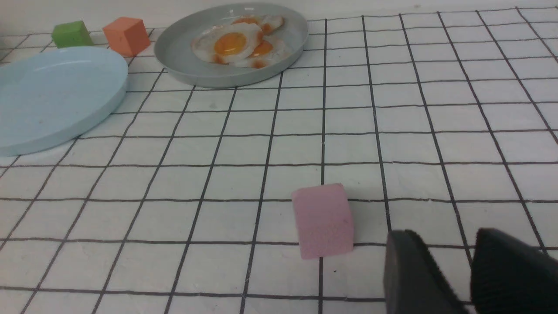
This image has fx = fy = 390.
If a caption for this image read 'the pink block at column 320, row 203 is on the left, the egg at column 225, row 44 is on the right', would the caption contain an error?
A) no
B) yes
-> B
Towing the egg at column 225, row 44 and the pink block at column 320, row 203 away from the lens together, is the egg at column 225, row 44 the trailing one?
A) yes
B) no
-> B
Going straight to the egg at column 225, row 44 from the pink block at column 320, row 203, does the wrist move toward the image's right or left side?
A) left
B) right
-> A
